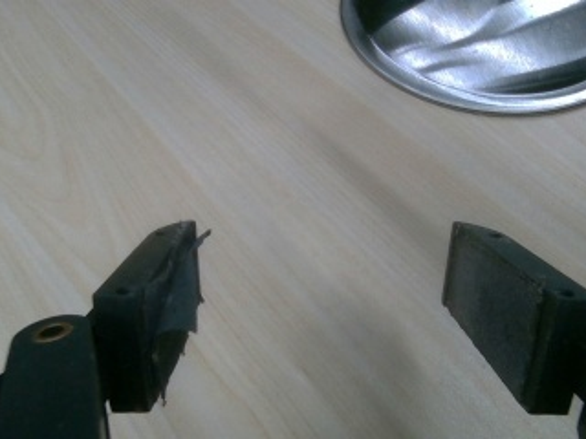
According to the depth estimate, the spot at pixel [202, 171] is 6.6 inches from the camera.
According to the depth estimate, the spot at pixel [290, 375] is 5.1 inches from the camera.
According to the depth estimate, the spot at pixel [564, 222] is 5.9 inches from the camera.
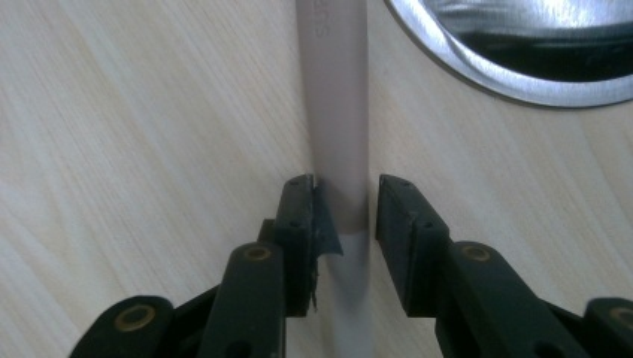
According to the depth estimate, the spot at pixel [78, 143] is 4.6 inches from the camera.
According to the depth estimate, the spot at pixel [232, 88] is 4.6 inches from the camera.
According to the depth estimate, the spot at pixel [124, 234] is 4.6 inches from the camera.
